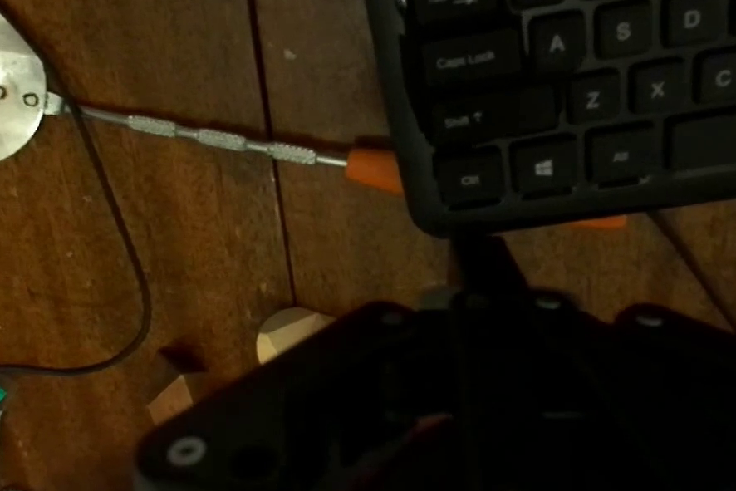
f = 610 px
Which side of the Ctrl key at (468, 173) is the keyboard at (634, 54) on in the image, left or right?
right
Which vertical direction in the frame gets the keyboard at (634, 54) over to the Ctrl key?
down
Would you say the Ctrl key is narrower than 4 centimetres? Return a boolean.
true
